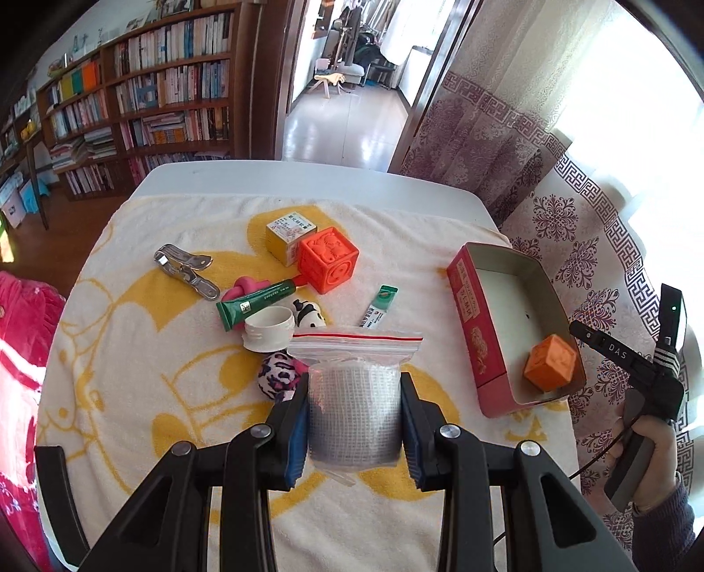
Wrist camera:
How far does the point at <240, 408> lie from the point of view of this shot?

around 24.2 centimeters

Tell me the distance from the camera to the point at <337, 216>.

around 41.8 centimeters

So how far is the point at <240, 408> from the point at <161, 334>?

around 13.3 centimeters

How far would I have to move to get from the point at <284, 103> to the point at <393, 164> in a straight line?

around 78.7 centimeters

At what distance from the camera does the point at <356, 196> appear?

around 46.7 centimeters

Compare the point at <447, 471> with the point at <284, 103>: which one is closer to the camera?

the point at <447, 471>

